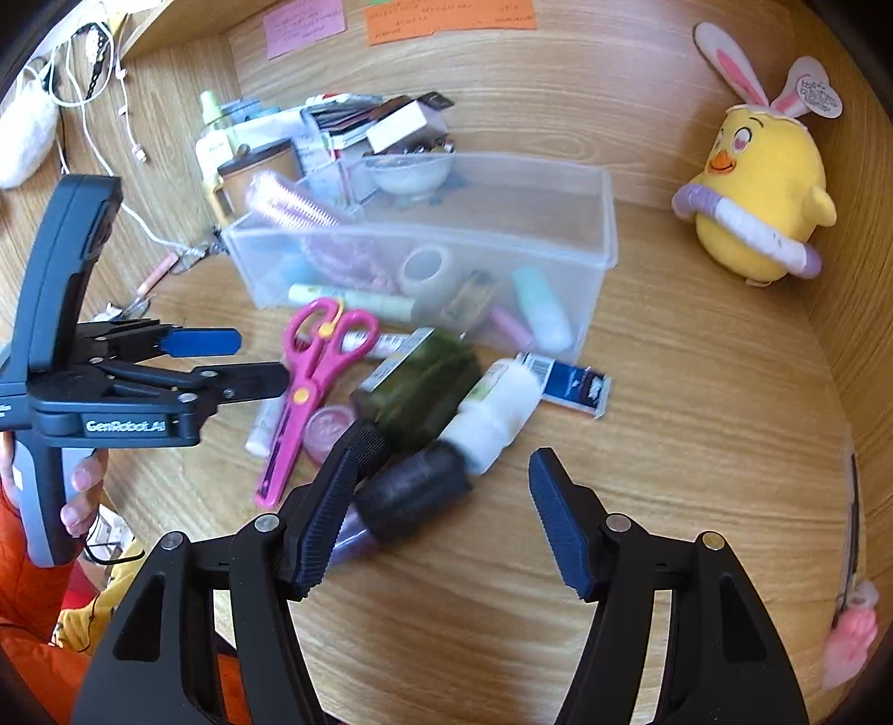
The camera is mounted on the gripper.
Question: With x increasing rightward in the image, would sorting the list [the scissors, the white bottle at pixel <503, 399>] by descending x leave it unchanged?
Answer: No

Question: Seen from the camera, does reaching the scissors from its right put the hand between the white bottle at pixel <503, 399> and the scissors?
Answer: Yes

